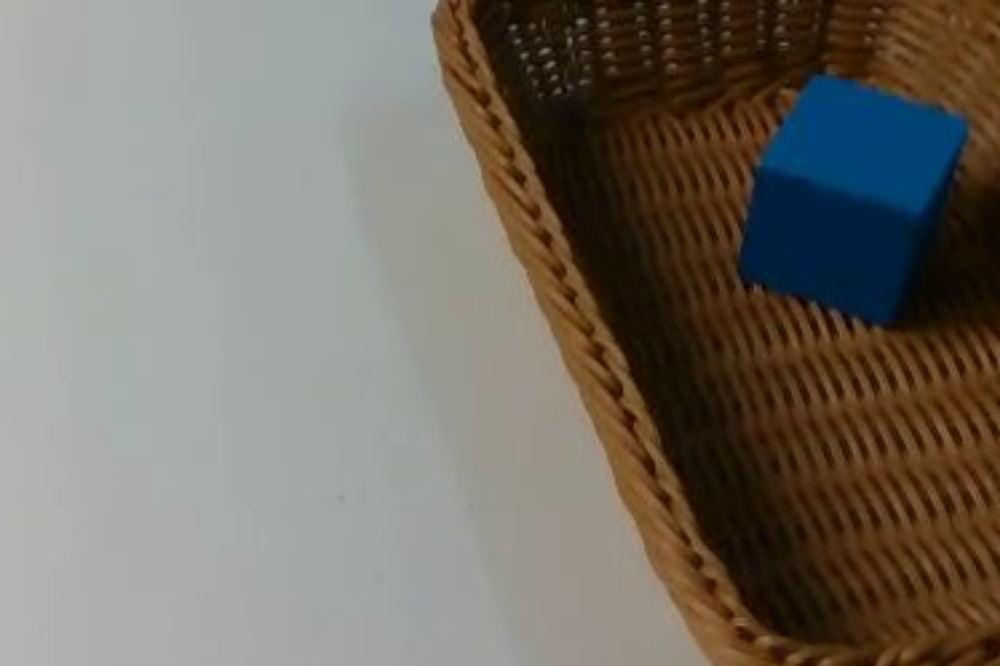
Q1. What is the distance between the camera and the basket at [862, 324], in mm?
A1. 529 mm from the camera.

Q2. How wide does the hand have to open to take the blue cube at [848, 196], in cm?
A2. 5 cm wide.

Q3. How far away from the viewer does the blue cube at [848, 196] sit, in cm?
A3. Around 49 cm.

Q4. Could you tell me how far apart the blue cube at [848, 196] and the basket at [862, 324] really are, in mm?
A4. About 54 mm.

